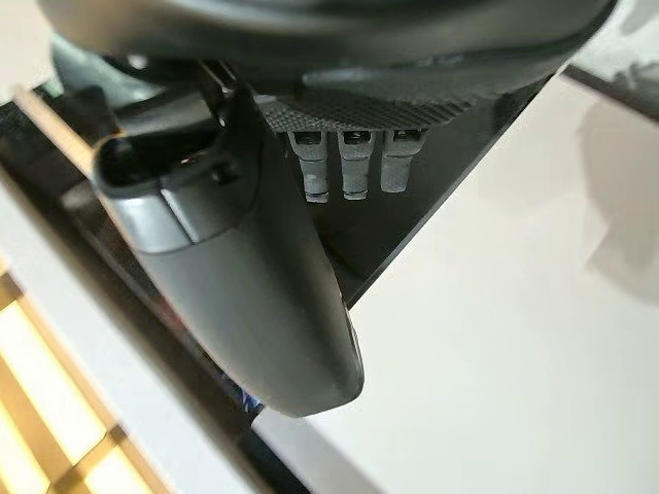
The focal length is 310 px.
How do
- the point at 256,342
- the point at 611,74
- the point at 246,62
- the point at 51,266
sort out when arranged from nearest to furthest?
the point at 246,62 → the point at 256,342 → the point at 51,266 → the point at 611,74

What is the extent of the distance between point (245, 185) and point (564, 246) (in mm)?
480

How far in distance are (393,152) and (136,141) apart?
10.0 cm

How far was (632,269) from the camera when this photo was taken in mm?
390

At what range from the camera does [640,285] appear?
14.83 inches

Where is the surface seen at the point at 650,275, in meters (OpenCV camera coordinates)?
(0.402, 0.022, 0.385)

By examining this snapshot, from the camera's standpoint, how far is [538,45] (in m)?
0.048

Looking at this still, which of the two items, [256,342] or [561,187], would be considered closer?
[256,342]

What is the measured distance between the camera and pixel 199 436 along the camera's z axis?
27.4 centimetres

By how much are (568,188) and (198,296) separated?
566 millimetres

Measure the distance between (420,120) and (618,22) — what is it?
692mm

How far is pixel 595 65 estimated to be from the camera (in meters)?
0.532

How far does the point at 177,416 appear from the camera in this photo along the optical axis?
279 millimetres

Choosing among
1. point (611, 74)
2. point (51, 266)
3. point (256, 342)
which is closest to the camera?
point (256, 342)

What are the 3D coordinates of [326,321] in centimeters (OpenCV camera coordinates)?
(-0.1, 1.6, 7.9)

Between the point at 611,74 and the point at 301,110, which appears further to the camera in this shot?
the point at 611,74

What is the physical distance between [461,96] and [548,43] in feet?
0.045

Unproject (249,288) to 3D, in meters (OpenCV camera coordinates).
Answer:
(-0.016, 0.006, 0.062)

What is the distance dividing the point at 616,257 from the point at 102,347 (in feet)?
1.991

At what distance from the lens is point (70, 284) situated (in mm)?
346

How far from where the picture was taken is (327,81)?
52 millimetres

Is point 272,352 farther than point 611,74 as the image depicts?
No

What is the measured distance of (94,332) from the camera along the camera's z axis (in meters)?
0.315
